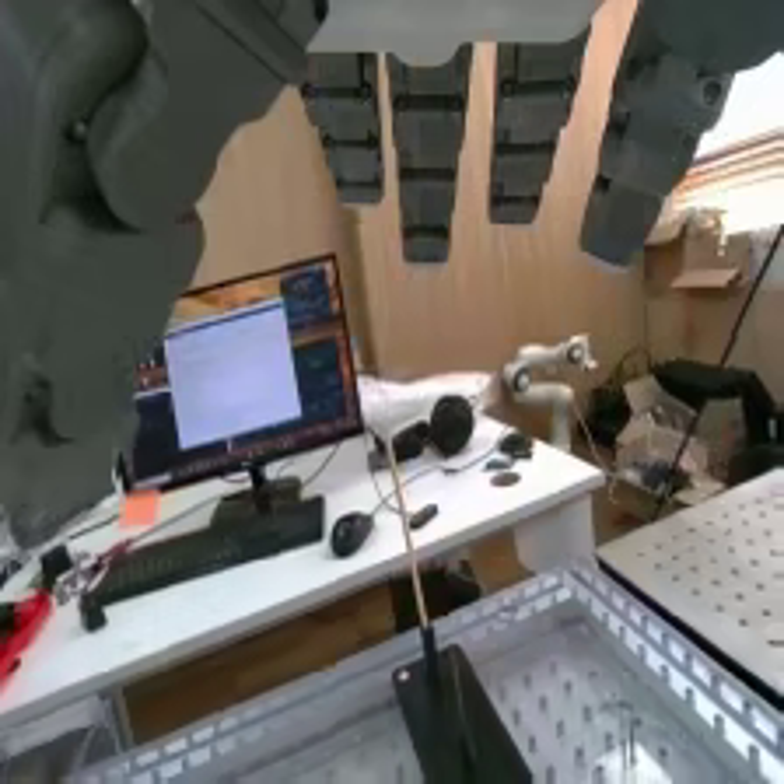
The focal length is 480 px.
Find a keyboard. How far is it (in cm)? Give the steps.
Location: (239, 540)
Edge pixels: (102, 579), (323, 513)
Size in pixels = √((323 - 102)² + (579 - 513)²) = 231 px
Actual size ≈ 43.0 cm
Depth = focal length × actual size / size in pixels = 480 × 43.0 / 231 = 89.4 cm
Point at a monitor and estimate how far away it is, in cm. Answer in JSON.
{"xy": [253, 372], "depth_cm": 108.5}
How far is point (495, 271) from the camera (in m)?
2.92
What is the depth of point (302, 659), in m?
1.88
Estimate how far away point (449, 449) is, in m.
1.12
